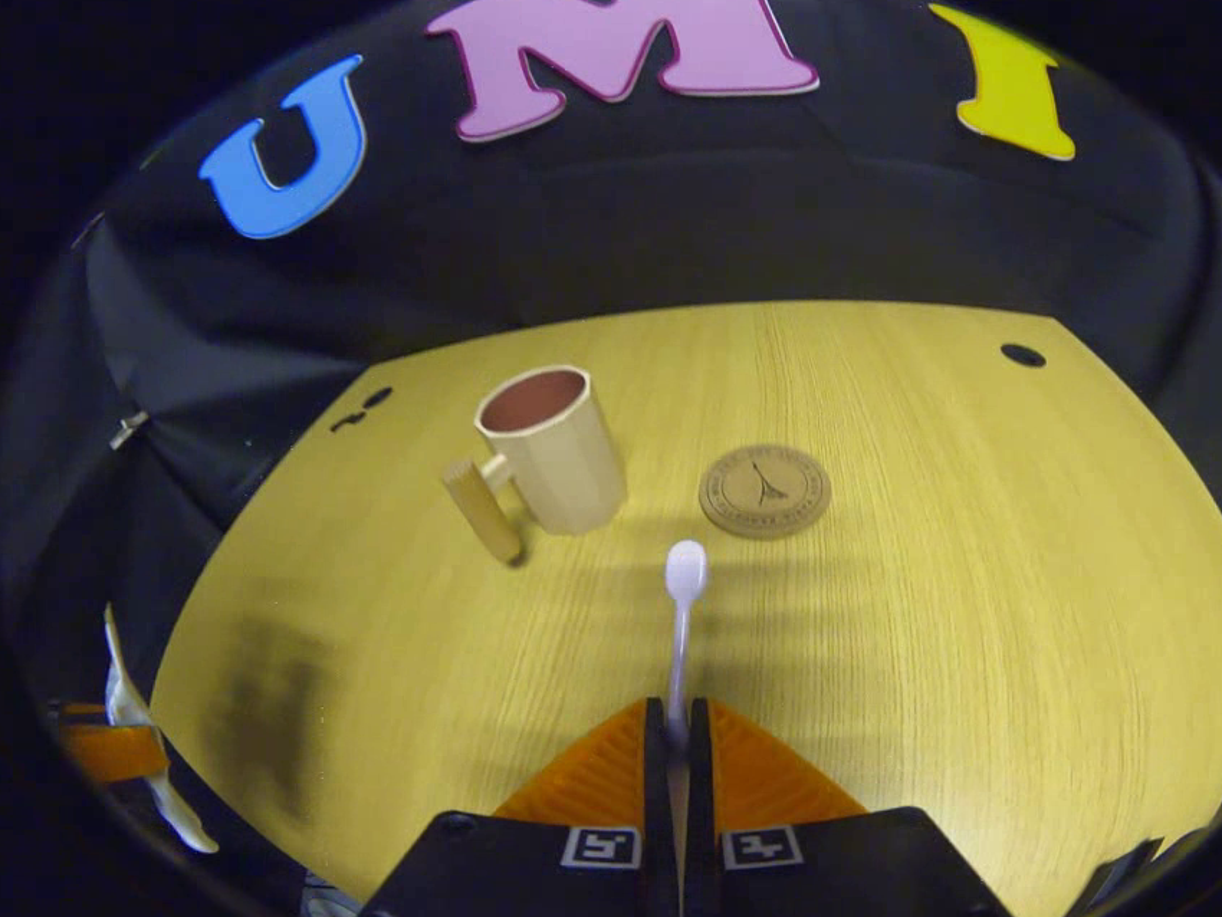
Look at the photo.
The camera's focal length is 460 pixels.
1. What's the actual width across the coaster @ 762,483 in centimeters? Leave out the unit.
8.7
